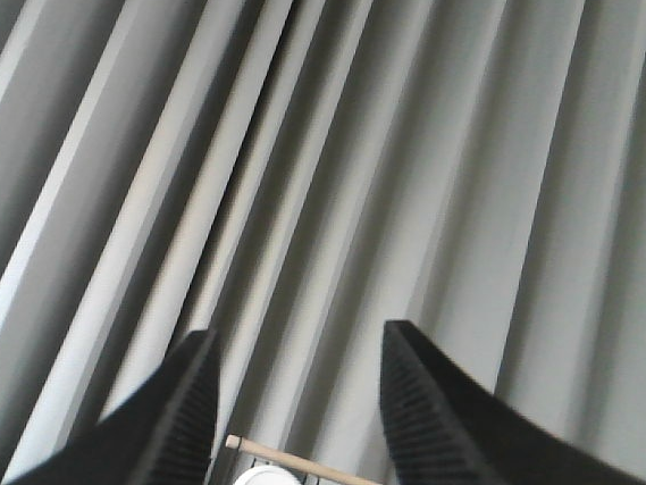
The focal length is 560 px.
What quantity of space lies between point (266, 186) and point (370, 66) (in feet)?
0.822

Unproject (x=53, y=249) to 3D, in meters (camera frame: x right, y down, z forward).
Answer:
(-0.364, 0.009, 0.751)

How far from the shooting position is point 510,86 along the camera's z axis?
0.897 meters

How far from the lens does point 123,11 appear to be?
78.1 cm

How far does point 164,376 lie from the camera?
0.324 ft

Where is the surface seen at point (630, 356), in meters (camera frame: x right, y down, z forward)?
(0.484, 0.178, 0.902)

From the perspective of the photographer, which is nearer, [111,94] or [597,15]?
[111,94]

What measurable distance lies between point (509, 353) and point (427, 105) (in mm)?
404

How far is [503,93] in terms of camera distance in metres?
0.898

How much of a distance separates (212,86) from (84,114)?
187mm

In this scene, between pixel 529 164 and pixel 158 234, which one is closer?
pixel 158 234

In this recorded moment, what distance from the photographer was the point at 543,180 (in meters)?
0.903

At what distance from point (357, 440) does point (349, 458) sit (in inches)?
1.07

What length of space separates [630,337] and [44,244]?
88.5 cm

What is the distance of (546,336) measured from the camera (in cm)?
85.3

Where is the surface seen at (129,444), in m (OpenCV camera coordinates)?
(-0.026, 0.028, 0.077)

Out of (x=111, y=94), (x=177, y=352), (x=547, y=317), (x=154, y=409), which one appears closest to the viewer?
(x=154, y=409)

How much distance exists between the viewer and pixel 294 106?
84.2 centimetres

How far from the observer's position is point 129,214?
0.767m

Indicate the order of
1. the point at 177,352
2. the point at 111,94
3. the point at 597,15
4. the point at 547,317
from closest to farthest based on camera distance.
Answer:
the point at 177,352, the point at 111,94, the point at 547,317, the point at 597,15

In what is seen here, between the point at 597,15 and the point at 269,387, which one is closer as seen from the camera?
the point at 269,387

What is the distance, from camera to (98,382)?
774mm

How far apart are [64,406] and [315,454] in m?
0.353
